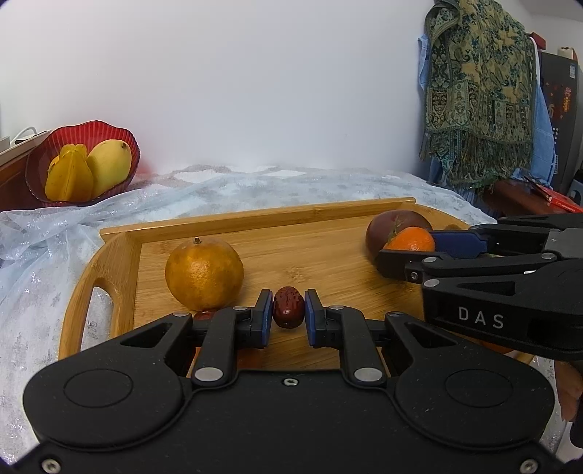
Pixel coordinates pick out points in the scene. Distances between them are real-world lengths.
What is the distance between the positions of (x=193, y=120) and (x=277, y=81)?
0.650 ft

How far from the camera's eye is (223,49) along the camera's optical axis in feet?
1.492

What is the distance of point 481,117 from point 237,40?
666 mm

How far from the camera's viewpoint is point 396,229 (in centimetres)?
21.8

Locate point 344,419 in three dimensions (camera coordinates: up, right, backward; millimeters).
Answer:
(-39, 11, -46)

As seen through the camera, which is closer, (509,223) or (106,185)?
(509,223)

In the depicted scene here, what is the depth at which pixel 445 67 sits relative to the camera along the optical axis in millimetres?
556

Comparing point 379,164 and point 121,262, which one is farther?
point 379,164

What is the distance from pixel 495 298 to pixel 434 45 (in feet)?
2.460

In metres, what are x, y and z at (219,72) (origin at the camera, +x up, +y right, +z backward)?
(0.323, -0.145, -0.479)

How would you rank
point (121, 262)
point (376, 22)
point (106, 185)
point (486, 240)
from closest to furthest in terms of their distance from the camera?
point (486, 240), point (121, 262), point (106, 185), point (376, 22)

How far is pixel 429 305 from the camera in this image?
101 mm

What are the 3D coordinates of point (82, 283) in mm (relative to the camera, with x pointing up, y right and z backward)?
(-35, -139, -140)

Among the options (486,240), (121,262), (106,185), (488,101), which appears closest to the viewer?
(486,240)

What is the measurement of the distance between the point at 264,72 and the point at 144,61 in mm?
257

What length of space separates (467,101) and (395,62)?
209mm

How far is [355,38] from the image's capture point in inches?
20.11

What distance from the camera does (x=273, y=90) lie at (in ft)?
1.744

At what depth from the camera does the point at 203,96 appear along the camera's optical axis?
0.494m

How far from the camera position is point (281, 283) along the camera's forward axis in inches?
8.33

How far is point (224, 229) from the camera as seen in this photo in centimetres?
26.5

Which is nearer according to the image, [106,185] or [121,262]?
[121,262]

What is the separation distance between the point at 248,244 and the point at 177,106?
40.5 cm
